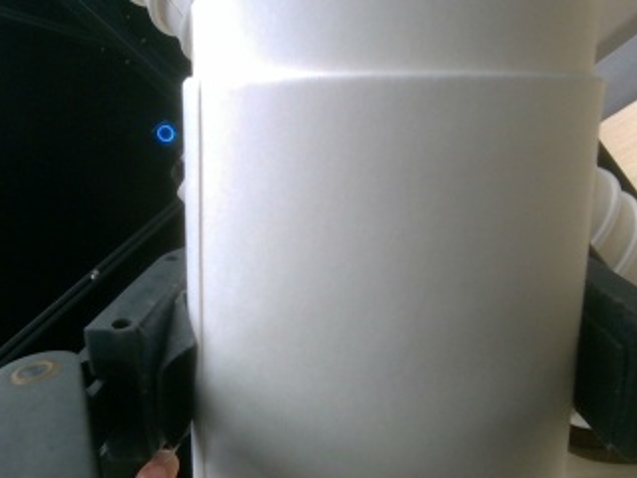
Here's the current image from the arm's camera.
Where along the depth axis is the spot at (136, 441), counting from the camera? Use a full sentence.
Judging by eye, the spot at (136, 441) is 6.7 centimeters from the camera.
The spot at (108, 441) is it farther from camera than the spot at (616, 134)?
No.
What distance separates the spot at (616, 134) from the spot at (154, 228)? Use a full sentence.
The real-world distance between the spot at (616, 134) and the spot at (154, 228) is approximately 137.9 centimeters.
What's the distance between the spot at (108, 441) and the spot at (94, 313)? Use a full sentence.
The actual distance between the spot at (108, 441) and the spot at (94, 313) is close to 138.3 centimeters.
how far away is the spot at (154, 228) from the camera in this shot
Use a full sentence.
In camera coordinates, the spot at (154, 228) has a depth of 147.4 centimeters.
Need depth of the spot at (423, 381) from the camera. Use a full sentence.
The depth of the spot at (423, 381) is 6.0 centimeters.
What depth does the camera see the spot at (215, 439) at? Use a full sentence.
Along the camera's viewing axis, the spot at (215, 439) is 7.0 centimeters out.
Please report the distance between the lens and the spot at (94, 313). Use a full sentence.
The camera is separated from the spot at (94, 313) by 128.5 centimeters.
